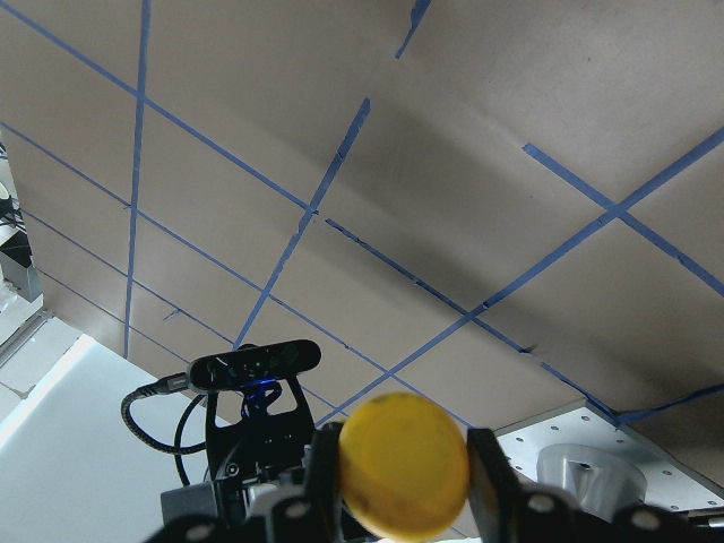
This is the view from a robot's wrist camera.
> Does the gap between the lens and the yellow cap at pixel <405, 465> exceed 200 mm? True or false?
False
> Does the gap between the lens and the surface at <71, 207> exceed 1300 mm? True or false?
False
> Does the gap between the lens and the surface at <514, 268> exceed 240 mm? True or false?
True
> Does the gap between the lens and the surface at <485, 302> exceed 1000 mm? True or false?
False
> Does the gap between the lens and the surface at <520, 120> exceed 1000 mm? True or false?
False
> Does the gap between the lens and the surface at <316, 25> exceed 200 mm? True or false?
True
